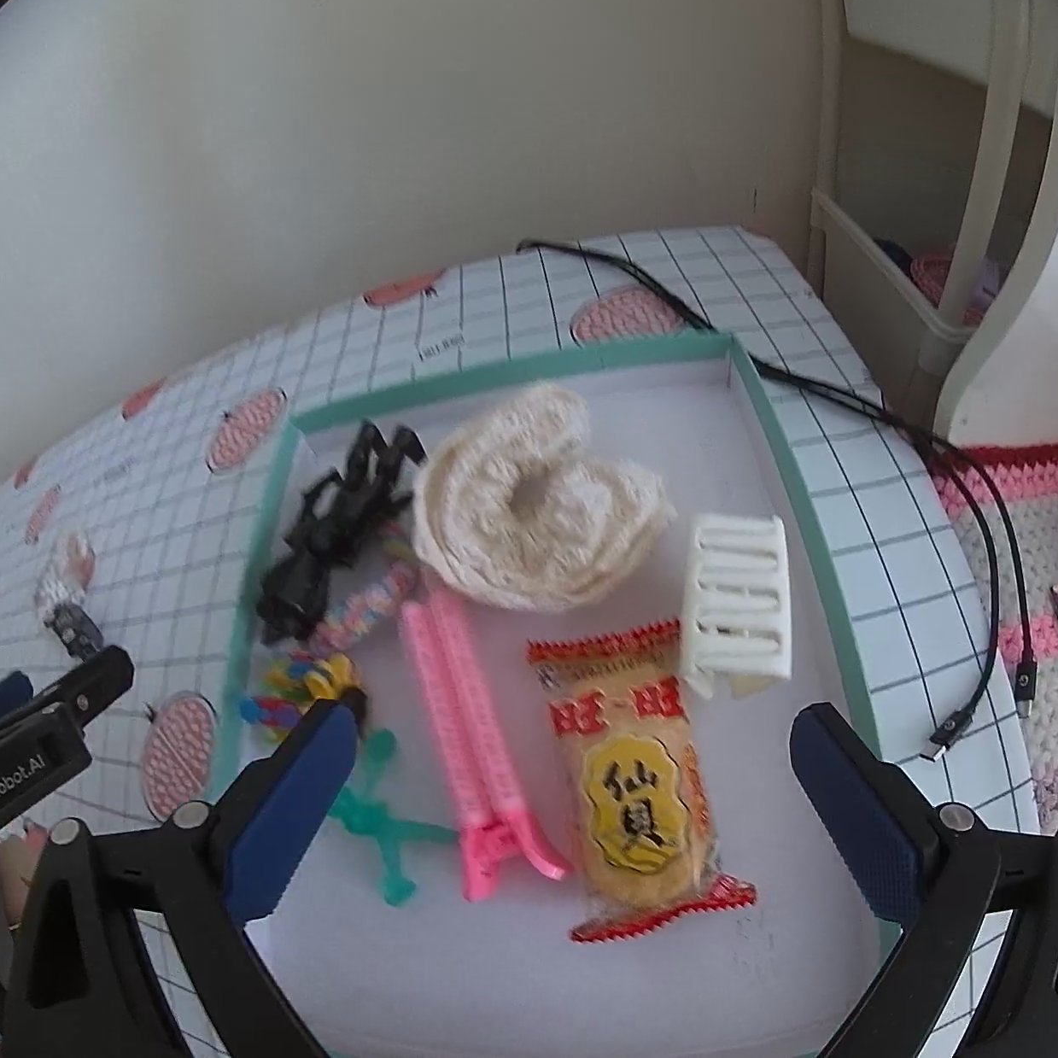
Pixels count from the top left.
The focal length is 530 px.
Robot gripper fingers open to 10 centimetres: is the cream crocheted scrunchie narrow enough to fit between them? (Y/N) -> Y
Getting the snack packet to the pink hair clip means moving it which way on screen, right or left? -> Left
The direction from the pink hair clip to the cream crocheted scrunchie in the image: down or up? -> Up
